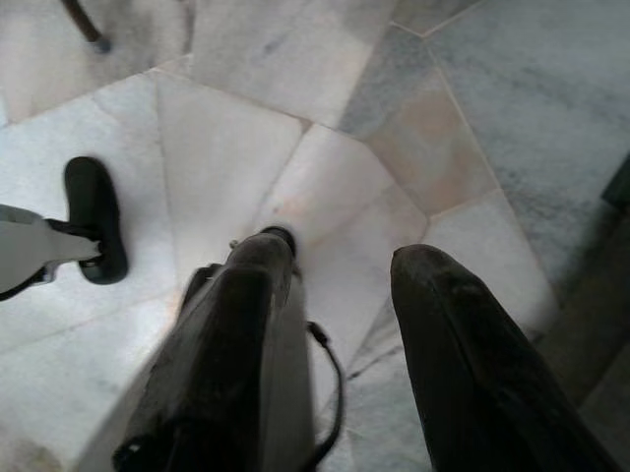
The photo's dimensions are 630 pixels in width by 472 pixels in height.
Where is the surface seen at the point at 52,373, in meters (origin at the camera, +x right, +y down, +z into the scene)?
(-0.436, 0.237, 0.662)

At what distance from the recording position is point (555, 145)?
609 millimetres

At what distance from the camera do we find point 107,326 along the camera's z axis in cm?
64.9

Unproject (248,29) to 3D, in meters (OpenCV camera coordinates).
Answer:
(-0.094, -0.301, 0.582)

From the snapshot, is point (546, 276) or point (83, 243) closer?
point (83, 243)

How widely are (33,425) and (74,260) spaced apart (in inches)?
14.38

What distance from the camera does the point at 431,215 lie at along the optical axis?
0.630 m

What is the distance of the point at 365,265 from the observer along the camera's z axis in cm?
63.7

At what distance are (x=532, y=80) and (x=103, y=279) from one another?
721mm

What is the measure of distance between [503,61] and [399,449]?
2.141ft

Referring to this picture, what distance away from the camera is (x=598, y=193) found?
624mm

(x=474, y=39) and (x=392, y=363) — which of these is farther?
(x=392, y=363)

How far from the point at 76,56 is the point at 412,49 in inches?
19.82

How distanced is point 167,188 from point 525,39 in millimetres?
587

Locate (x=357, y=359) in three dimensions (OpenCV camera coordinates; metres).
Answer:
(0.076, 0.211, 0.656)

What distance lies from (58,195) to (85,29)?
9.88 inches

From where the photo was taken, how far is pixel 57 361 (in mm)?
659

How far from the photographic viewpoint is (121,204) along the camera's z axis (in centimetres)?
62.4

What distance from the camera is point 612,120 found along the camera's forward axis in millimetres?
599

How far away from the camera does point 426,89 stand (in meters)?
0.597

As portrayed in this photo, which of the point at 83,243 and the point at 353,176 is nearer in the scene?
the point at 83,243
